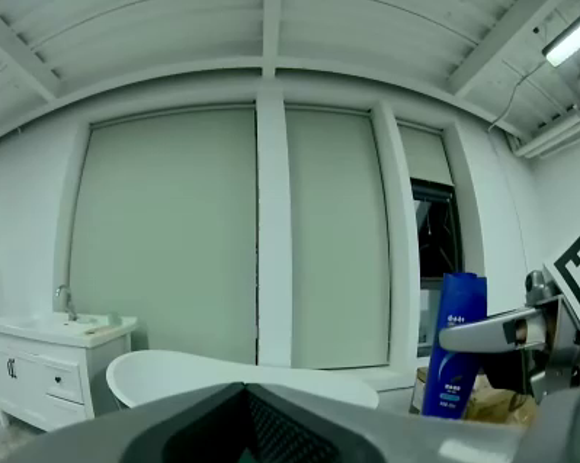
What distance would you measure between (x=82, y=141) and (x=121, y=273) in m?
1.28

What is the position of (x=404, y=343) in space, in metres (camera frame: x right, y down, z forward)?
(0.825, 0.727, 1.356)

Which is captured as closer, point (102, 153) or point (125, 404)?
point (125, 404)

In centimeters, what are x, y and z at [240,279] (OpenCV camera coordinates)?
(-32.4, 31.6, 140.5)

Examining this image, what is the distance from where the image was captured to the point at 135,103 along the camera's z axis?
4.783ft

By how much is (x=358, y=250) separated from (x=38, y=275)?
2450 millimetres

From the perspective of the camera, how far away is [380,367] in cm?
142.5

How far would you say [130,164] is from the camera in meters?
1.46

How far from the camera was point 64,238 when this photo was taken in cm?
116.1

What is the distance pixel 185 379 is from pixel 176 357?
0.452ft

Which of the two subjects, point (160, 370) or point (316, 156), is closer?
point (160, 370)

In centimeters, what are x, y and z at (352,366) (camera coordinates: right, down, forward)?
(49.0, 94.5, 140.5)

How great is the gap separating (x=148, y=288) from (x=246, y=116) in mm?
1525

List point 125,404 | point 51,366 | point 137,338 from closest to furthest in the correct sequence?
point 125,404 < point 51,366 < point 137,338

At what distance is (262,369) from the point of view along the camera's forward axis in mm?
1112

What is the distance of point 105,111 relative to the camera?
141.3 cm

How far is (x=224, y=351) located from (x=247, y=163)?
136.5 cm

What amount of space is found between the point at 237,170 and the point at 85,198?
4.196ft

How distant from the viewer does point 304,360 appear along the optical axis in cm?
135.6

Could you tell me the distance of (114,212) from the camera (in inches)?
53.09

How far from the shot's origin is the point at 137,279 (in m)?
1.27

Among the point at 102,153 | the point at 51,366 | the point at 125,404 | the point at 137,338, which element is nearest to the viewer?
the point at 125,404

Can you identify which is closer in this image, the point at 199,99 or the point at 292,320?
the point at 292,320
